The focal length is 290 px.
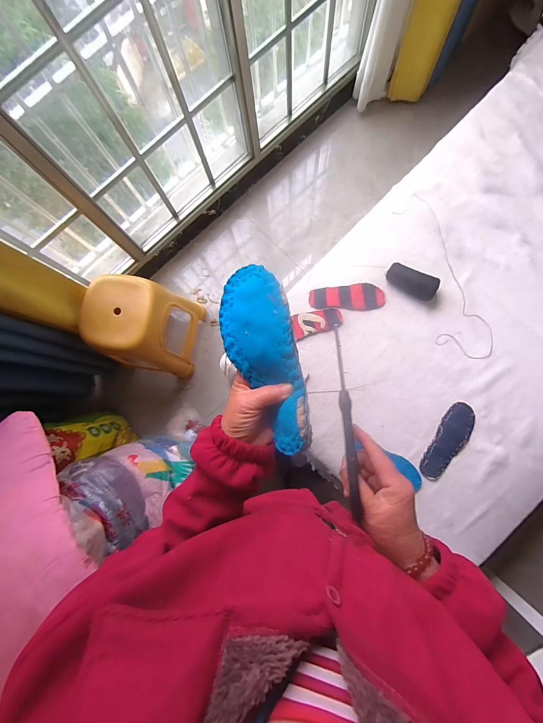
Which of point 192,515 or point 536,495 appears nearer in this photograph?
point 192,515

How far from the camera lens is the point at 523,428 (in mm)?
806

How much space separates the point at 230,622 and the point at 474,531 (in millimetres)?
883

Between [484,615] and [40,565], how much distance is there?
2.111 feet

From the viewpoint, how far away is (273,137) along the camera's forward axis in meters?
1.297

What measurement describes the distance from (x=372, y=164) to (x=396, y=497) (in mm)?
1549

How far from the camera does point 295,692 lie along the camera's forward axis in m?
0.184

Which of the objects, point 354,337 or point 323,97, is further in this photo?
point 323,97

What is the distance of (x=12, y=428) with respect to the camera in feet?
2.127

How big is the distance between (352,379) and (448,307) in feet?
1.184

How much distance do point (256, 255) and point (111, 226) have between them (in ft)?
2.033

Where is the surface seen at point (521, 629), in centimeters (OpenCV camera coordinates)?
(74.2, 79.9, 87.7)

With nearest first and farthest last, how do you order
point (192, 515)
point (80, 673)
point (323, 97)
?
1. point (80, 673)
2. point (192, 515)
3. point (323, 97)

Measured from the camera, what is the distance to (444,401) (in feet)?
2.739

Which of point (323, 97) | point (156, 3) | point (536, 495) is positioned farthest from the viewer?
point (323, 97)

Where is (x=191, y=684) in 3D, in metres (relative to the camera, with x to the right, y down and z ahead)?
(-0.044, 0.177, 0.161)

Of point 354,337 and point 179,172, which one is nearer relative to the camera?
point 354,337

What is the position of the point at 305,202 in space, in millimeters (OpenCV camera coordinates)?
(241, -1131, 2100)

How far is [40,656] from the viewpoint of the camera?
0.588ft

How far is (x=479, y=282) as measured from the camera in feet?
2.884

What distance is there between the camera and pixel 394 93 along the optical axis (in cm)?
137.6

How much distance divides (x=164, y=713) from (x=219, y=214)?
150.8 centimetres

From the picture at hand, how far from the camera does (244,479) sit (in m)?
0.317
